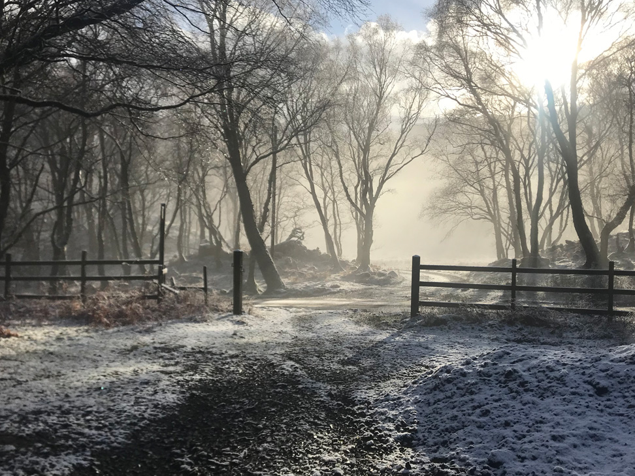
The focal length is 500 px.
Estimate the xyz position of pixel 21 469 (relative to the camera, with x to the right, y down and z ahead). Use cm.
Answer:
(-244, 191, 416)

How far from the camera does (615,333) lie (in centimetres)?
941

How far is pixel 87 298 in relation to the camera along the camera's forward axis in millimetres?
12154

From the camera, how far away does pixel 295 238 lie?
121 feet

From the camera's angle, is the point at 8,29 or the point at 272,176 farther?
the point at 272,176

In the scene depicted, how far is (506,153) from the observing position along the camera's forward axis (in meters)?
23.0

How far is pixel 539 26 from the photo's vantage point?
16.8m

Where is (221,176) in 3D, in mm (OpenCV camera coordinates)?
(-7839, -5012, 40479)

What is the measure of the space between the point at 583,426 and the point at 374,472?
1946mm

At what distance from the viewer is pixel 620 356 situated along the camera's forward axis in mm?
5550

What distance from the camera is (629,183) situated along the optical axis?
25311 millimetres

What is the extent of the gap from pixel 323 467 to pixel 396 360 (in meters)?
3.58

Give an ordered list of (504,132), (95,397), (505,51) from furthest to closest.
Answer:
(504,132) > (505,51) > (95,397)

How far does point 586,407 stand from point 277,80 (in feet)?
20.8

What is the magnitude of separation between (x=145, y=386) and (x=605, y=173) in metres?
39.5

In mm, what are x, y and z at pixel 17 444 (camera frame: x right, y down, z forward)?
(-2729, 1874, 4572)

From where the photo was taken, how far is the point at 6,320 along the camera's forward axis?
32.8 ft

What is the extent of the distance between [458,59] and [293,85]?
7348 millimetres

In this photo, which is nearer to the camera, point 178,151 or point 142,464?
point 142,464

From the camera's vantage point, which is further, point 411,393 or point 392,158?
point 392,158

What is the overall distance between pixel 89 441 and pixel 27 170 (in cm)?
2003

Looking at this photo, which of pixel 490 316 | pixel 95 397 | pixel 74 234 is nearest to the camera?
pixel 95 397

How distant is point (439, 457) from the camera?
455 centimetres
